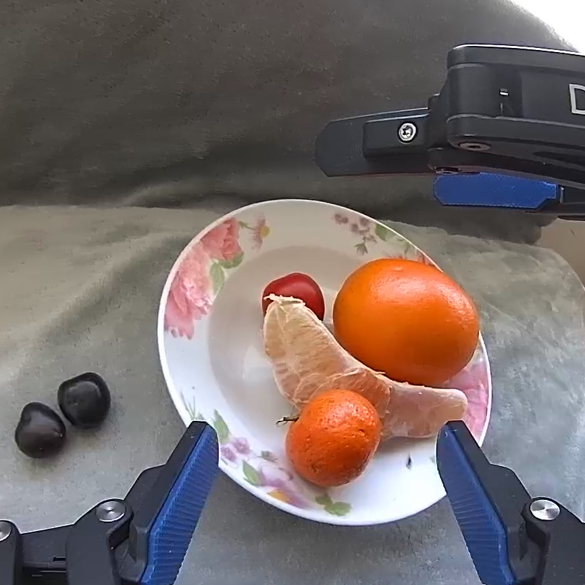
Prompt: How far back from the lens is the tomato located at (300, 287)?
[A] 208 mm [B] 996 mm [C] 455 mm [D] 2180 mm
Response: [A]

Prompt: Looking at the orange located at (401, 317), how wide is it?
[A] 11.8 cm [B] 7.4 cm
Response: [B]

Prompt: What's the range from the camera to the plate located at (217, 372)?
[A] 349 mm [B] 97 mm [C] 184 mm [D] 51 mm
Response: [C]

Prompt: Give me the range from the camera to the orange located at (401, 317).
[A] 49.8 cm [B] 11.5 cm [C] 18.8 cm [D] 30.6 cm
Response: [C]

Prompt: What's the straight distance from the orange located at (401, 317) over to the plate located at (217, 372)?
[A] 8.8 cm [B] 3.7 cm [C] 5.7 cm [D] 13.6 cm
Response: [A]

